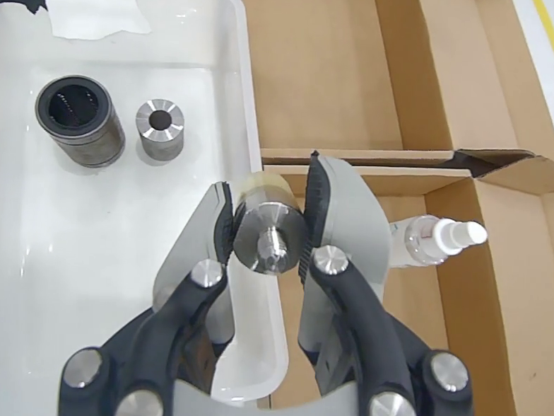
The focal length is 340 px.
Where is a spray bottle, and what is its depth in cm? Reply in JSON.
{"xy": [434, 240], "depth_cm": 24.1}
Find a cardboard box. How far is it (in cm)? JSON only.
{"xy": [511, 320], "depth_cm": 30.5}
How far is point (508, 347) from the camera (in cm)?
29.0
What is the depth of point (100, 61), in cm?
32.2
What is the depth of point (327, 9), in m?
0.412
